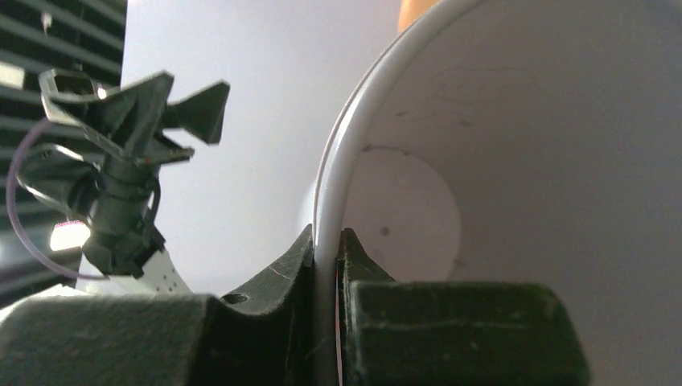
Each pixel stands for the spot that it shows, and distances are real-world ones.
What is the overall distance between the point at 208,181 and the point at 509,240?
0.740m

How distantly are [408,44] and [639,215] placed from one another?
145 mm

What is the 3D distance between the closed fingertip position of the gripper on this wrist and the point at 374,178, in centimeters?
3.8

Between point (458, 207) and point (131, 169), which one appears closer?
point (458, 207)

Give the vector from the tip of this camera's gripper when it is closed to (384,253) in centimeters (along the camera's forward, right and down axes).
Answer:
(2.5, 2.4, 1.2)

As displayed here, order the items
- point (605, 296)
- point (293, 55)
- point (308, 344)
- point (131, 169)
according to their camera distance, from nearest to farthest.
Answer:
1. point (308, 344)
2. point (605, 296)
3. point (131, 169)
4. point (293, 55)

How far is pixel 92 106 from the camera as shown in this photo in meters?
0.326

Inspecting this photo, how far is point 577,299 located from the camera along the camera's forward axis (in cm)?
17.8

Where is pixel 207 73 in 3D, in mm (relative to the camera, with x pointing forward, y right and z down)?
(769, -311, -261)

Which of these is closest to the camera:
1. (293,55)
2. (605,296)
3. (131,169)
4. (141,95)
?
(605,296)

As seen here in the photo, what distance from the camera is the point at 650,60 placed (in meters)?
0.143

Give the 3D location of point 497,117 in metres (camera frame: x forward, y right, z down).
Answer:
(0.164, 0.071, -0.035)

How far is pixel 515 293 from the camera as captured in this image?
0.033 m

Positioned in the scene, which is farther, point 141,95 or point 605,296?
point 141,95

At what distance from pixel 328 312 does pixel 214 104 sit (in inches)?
14.13

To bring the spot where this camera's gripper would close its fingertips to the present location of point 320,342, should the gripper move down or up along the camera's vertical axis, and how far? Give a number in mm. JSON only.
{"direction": "down", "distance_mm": 26}

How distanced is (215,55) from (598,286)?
0.797 metres

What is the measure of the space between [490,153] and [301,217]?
0.640 meters

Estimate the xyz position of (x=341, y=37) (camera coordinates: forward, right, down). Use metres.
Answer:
(0.722, -0.012, -0.319)

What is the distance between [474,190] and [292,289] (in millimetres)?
132

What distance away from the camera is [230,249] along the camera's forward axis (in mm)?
818

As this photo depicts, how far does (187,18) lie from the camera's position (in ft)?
2.486

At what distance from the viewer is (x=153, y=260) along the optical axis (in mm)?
469

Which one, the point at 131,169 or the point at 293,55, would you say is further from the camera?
the point at 293,55

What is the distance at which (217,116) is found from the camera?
1.336 ft

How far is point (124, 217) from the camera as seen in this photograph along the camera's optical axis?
0.408 metres

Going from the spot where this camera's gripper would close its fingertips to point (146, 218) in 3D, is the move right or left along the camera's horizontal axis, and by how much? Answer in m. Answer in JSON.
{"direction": "left", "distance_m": 0.249}
